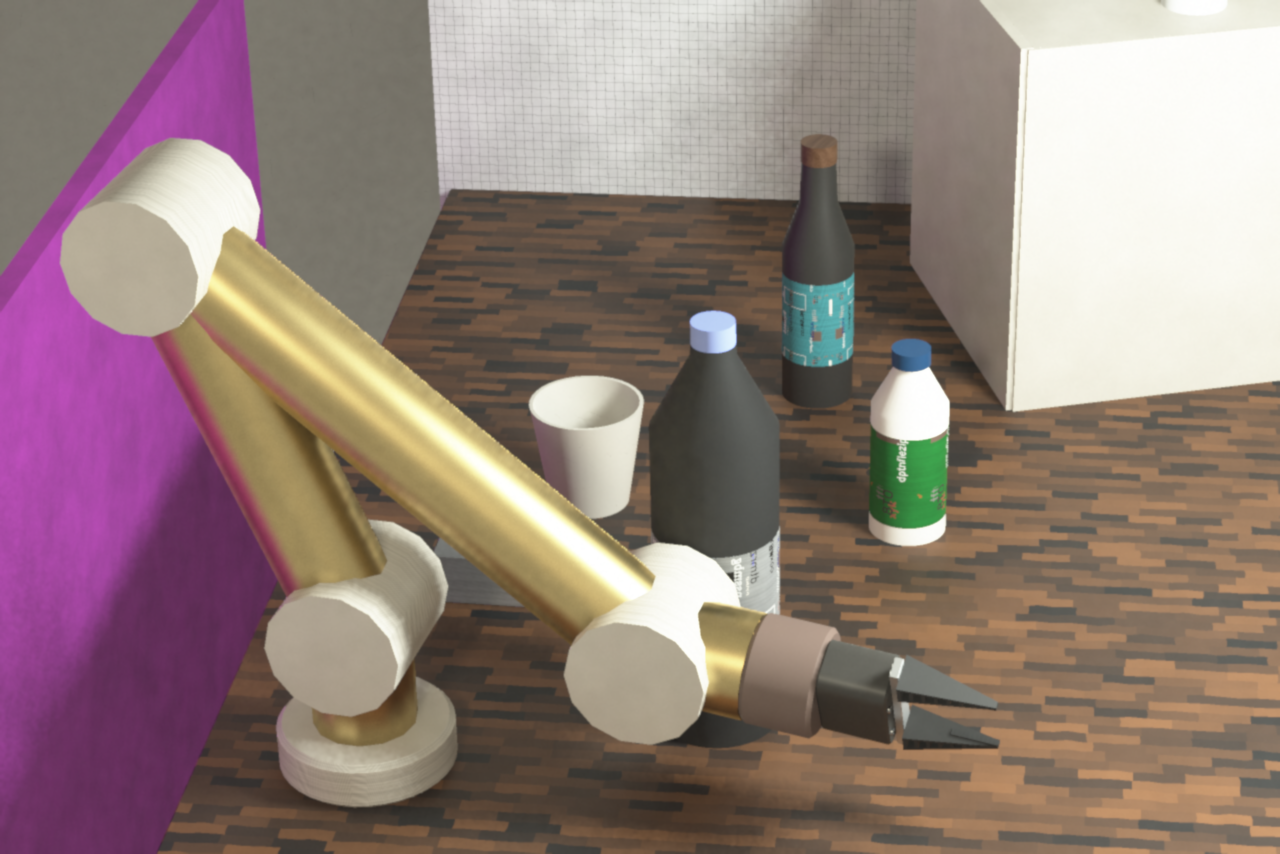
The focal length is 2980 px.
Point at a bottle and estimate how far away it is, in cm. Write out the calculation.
Pixel: (908, 450)
Endpoints: (907, 545), (911, 339)
Size in the image = sqrt((911 - 907)^2 + (545 - 339)^2) = 206 px
Actual size: about 16.5 cm
Depth = focal length * actual size / size in the image = 2980 * 16.5 / 206 = 238.7 cm
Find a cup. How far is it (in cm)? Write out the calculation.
Pixel: (588, 440)
Endpoints: (536, 438), (635, 453)
Size in the image = sqrt((635 - 536)^2 + (453 - 438)^2) = 100 px
Actual size: about 7.8 cm
Depth = focal length * actual size / size in the image = 2980 * 7.8 / 100 = 232.4 cm
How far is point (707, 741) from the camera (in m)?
2.073
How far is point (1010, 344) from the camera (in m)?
2.467
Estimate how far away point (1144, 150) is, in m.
2.402
